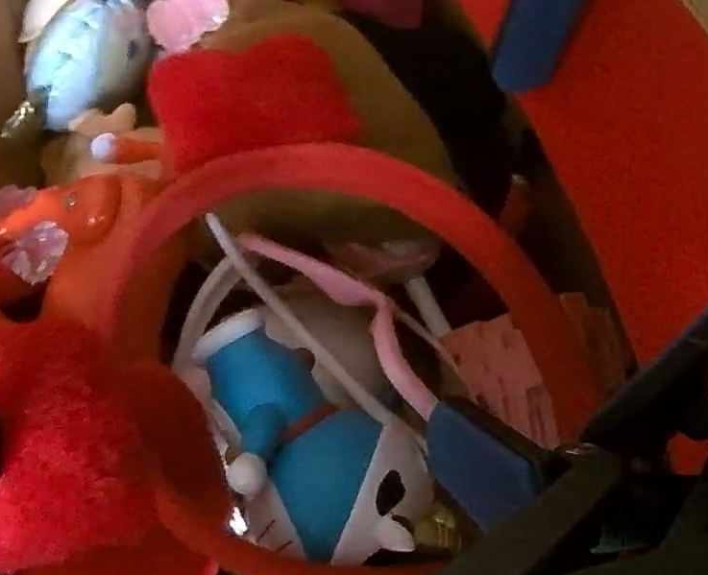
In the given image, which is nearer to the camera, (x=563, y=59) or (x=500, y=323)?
(x=563, y=59)

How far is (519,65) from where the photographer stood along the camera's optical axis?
0.186 metres

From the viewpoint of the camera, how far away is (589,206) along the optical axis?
0.611ft

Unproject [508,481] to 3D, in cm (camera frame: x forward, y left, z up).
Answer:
(11.1, -2.5, -3.1)

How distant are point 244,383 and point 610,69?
125 millimetres

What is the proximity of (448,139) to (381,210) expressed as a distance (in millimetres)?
57

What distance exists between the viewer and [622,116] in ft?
0.558

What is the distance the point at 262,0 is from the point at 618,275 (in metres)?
0.175

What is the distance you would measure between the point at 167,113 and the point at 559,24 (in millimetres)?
115

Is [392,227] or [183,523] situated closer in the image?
[183,523]

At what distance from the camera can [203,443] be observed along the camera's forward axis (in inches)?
7.23

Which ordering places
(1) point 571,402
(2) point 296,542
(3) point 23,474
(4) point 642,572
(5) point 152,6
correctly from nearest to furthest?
(4) point 642,572 < (3) point 23,474 < (2) point 296,542 < (1) point 571,402 < (5) point 152,6

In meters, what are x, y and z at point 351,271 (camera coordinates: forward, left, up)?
(0.259, 0.001, 0.006)

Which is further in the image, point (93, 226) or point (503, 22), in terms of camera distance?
point (93, 226)

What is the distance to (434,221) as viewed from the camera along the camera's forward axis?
22.0 centimetres

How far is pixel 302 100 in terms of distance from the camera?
0.213 m

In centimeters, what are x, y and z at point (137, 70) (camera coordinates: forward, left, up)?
(35.0, 11.0, 11.3)

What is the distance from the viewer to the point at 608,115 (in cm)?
17.5

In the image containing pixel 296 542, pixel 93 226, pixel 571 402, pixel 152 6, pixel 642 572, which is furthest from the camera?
pixel 152 6

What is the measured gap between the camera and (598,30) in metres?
0.172

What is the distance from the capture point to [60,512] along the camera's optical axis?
14.2 centimetres

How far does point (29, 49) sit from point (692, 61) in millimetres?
376

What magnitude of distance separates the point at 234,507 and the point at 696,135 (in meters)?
0.140
